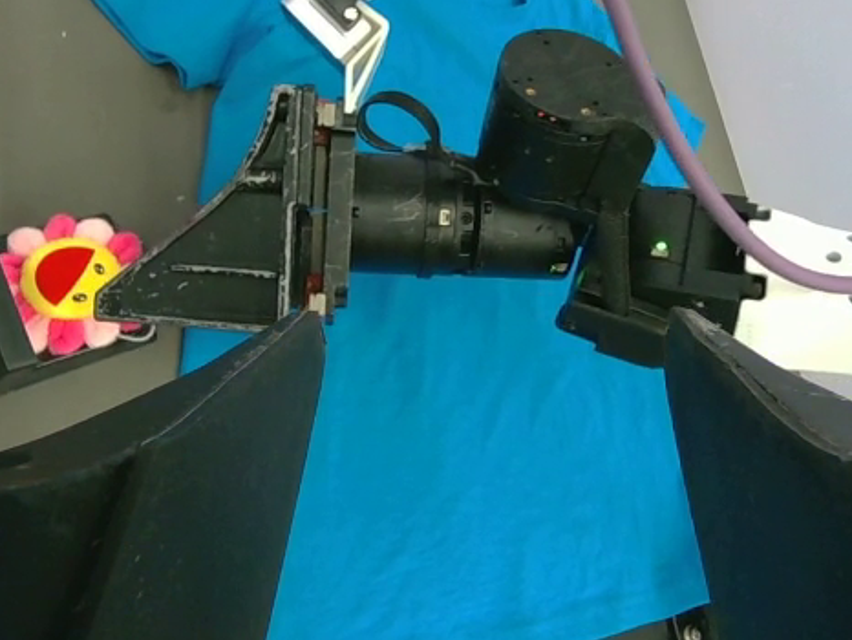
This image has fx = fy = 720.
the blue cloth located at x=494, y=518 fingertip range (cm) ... 36
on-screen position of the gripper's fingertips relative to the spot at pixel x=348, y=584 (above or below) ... above
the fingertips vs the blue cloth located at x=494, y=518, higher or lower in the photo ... higher
